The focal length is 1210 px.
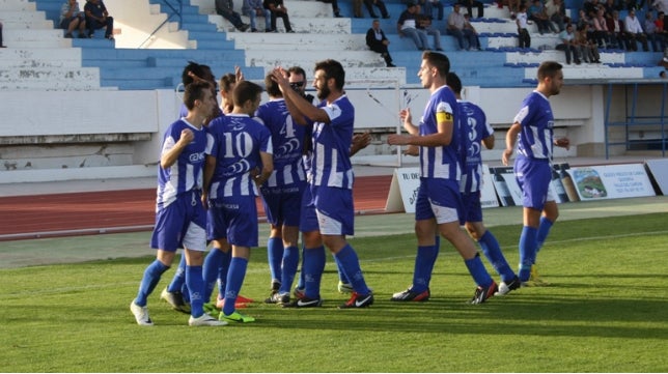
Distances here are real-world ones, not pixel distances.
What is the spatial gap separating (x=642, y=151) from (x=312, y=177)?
29.0m

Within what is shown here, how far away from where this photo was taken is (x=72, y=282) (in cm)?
1146

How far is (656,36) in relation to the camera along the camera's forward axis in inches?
1566

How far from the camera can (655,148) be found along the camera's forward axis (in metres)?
37.3

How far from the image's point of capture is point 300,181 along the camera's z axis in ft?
32.7

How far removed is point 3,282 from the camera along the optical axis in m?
11.6

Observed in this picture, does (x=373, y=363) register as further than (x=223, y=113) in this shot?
No

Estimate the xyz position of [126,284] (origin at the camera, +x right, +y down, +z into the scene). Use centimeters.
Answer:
(-192, 90, 1120)

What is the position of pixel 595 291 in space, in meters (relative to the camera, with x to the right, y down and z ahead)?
(2.19, 0.88, 10.14)

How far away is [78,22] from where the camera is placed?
2870 centimetres

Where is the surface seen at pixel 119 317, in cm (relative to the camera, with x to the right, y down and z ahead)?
(-162, 99, 916)

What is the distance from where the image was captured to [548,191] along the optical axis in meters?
10.9

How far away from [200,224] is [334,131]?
4.16 feet

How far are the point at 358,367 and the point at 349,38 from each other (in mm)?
27323

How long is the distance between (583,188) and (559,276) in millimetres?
10090

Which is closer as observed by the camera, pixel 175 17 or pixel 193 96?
pixel 193 96

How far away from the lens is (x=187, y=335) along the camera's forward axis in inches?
328

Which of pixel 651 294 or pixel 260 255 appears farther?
pixel 260 255

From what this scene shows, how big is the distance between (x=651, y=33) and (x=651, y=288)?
3120cm

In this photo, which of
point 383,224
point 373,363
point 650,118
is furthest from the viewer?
point 650,118

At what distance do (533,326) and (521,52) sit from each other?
2860 centimetres

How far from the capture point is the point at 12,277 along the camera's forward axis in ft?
39.3

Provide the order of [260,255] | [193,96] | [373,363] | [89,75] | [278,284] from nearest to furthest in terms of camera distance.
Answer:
[373,363] < [193,96] < [278,284] < [260,255] < [89,75]
